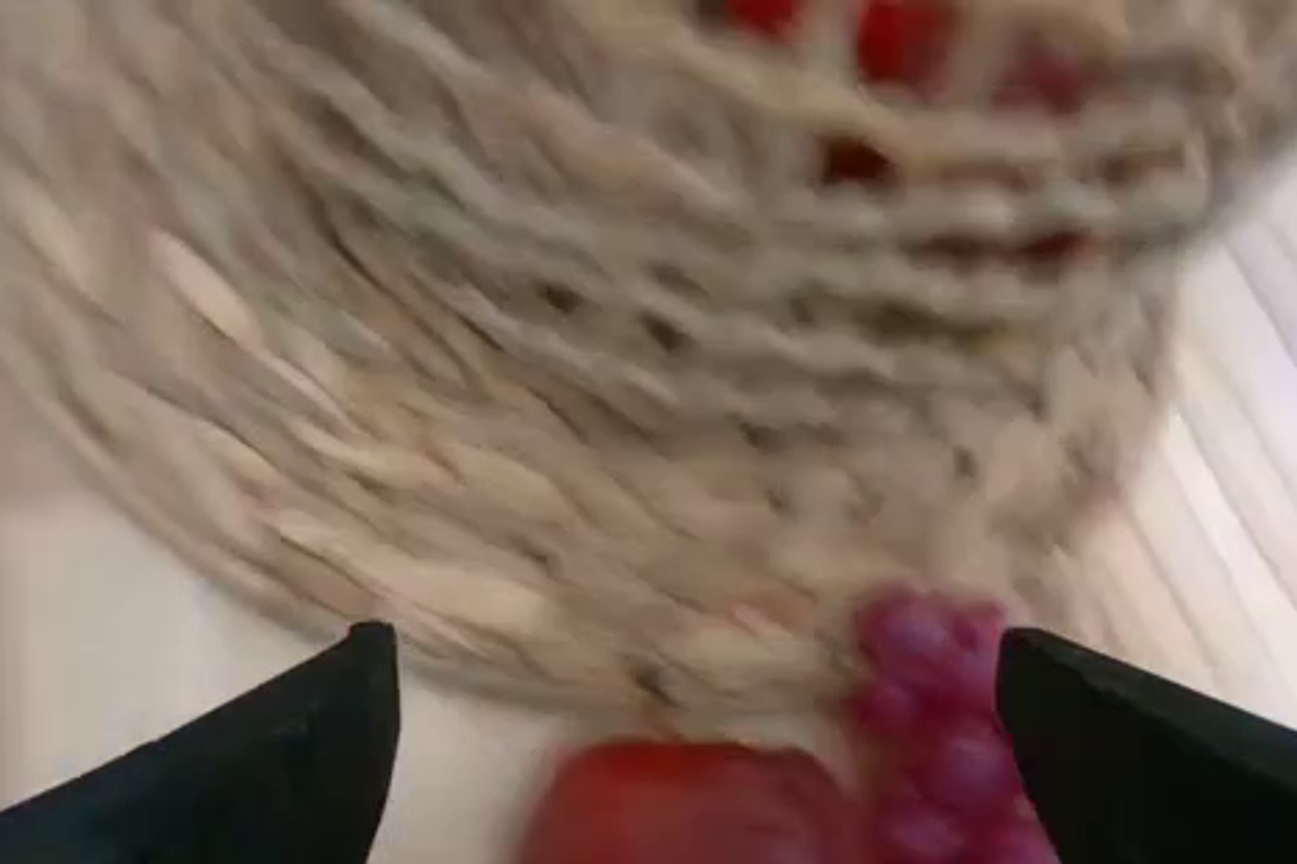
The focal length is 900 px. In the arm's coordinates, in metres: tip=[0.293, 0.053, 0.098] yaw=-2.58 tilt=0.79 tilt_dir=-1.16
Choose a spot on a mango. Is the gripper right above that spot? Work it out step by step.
Mango: at (665, 862)
Spot straight below the gripper: (641, 736)
Error right in the image: about 0.003 m
Error up in the image: about -0.021 m
Image right, in the arm's axes = (cos(yaw), sin(yaw)) = (cos(-2.58), sin(-2.58)) = (-0.846, -0.533)
Image up, in the arm's axes = (-sin(yaw), cos(yaw)) = (0.533, -0.846)
Move = error right * image right + error up * image up = 0.003 * (-0.846, -0.533) + (-0.021) * (0.533, -0.846) = (-0.014, 0.016) m
New position = tip + move = (0.293, 0.053) + (-0.014, 0.016) = (0.279, 0.069) m
Distance to move = sqrt((-0.014)^2 + 0.016^2) = 0.021 m
Lined up (within 0.02 m)? 0.021 >= 0.02, so no
